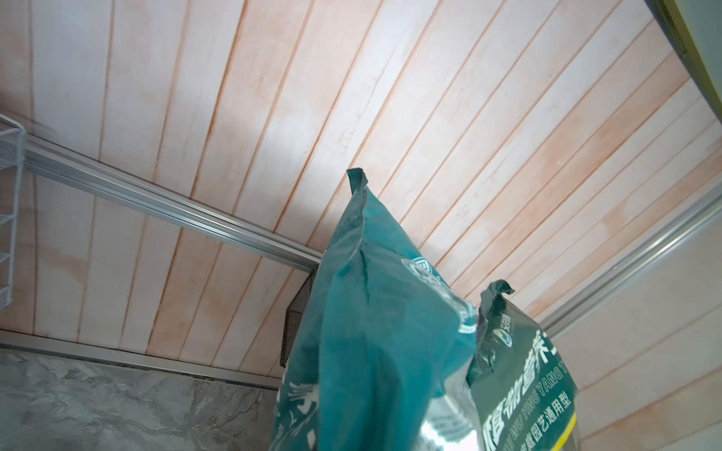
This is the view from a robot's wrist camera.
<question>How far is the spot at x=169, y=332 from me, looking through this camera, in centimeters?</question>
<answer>Depth: 51.7cm.</answer>
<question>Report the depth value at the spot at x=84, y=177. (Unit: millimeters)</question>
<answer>The spot at x=84, y=177 sits about 338mm away.</answer>
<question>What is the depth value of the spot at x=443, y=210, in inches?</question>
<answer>The camera is 19.6in from the spot at x=443, y=210.</answer>
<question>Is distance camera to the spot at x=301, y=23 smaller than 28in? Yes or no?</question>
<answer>yes</answer>
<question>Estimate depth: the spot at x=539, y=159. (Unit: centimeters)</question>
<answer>About 47.0cm.</answer>
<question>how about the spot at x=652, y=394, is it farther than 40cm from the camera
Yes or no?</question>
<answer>yes</answer>
